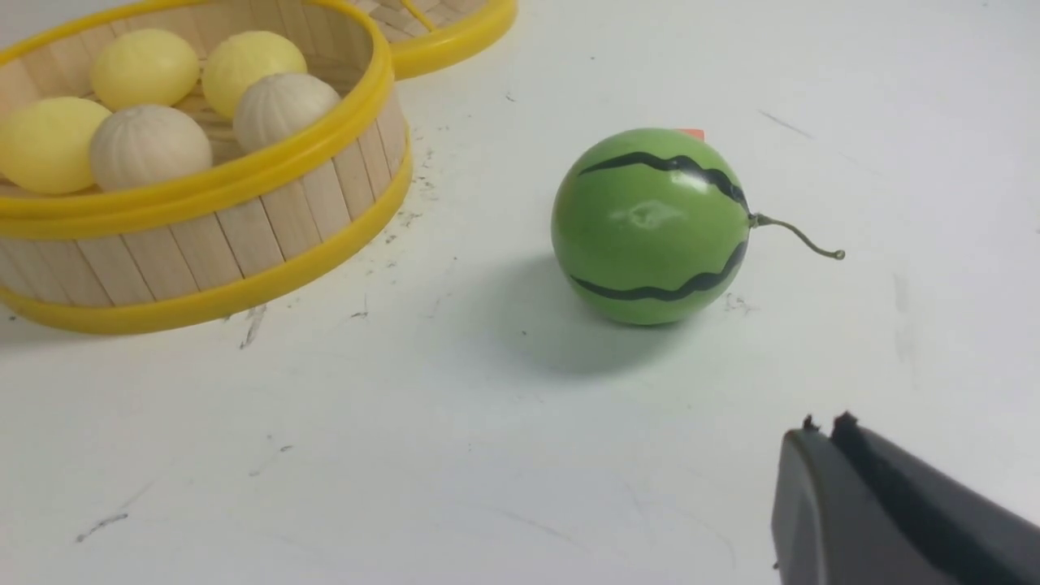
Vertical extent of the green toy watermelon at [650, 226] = 3 inches
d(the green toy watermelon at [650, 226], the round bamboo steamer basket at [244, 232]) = 7 inches
